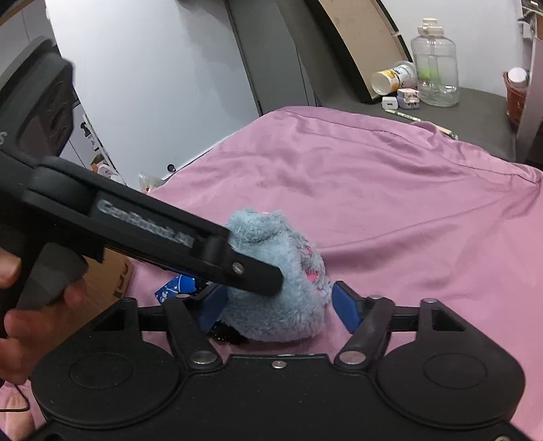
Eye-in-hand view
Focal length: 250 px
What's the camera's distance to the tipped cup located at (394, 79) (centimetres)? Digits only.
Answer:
51.4
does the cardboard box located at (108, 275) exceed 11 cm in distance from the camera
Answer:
yes
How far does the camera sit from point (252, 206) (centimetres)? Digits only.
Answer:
30.7
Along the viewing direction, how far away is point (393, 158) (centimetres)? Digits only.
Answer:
28.8
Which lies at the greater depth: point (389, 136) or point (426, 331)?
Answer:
point (389, 136)
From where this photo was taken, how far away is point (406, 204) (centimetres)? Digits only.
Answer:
23.9
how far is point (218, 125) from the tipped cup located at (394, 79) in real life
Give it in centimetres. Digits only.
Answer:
114.1
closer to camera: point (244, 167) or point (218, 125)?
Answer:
point (244, 167)
